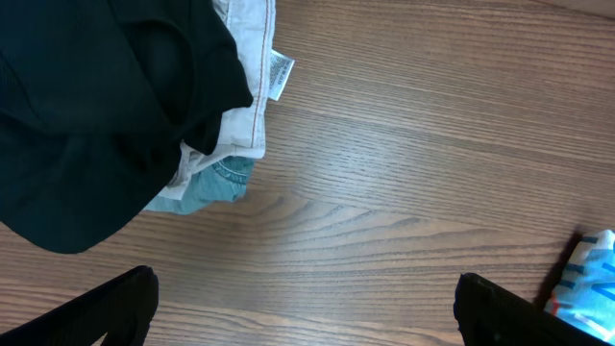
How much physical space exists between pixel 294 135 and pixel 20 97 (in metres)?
0.209

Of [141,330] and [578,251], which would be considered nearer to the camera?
[141,330]

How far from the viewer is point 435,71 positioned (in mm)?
332

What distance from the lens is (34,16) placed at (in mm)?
153

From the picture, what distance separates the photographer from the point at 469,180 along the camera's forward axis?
0.339m

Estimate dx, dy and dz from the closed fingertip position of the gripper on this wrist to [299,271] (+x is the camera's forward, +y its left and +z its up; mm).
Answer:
(228, 8, -67)

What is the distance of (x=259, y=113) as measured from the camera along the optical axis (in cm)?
24.0

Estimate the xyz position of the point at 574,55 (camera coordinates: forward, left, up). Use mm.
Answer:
(348, -299, 133)

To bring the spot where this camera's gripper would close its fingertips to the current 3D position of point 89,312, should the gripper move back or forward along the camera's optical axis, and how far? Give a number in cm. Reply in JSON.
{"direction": "back", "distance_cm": 2.8}

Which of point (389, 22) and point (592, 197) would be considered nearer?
point (389, 22)

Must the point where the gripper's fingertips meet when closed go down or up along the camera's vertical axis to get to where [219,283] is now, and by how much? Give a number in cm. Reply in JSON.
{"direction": "down", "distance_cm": 7.7}

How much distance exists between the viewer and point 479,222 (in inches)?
13.46

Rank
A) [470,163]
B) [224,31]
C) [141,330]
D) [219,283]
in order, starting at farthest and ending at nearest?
[470,163], [219,283], [224,31], [141,330]

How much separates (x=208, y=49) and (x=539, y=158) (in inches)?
14.23

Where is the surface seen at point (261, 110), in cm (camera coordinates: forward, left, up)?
(24.1, 3.6, 4.9)

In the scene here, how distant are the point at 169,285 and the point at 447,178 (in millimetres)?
309

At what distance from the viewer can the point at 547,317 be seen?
0.066 metres

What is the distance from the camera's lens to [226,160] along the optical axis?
0.259 metres

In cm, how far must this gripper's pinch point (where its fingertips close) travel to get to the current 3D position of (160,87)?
14.3

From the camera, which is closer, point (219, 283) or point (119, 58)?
point (119, 58)

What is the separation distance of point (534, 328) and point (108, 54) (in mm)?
202

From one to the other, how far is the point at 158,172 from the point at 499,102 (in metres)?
0.346

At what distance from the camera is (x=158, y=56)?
173 millimetres

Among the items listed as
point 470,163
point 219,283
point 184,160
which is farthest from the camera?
point 470,163

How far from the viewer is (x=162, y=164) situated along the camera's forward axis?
201 millimetres

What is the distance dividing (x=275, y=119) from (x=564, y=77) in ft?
1.074

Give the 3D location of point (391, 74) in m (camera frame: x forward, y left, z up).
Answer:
(0.327, -0.087, 0.104)
